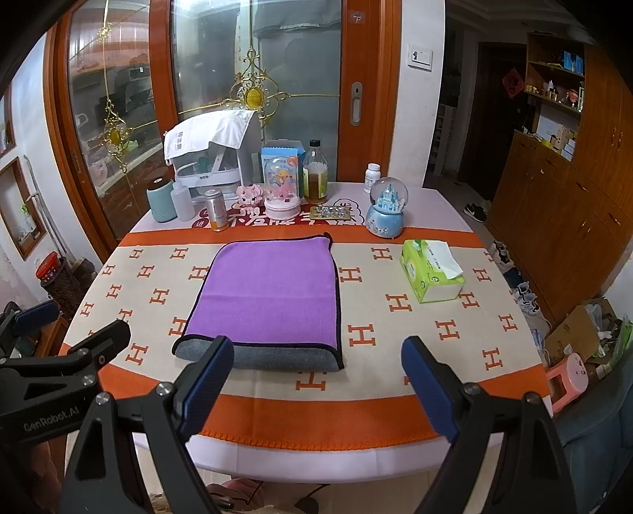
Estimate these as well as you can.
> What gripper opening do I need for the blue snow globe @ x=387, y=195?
around 0.080 metres
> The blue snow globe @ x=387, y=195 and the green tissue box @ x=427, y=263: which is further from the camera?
the blue snow globe
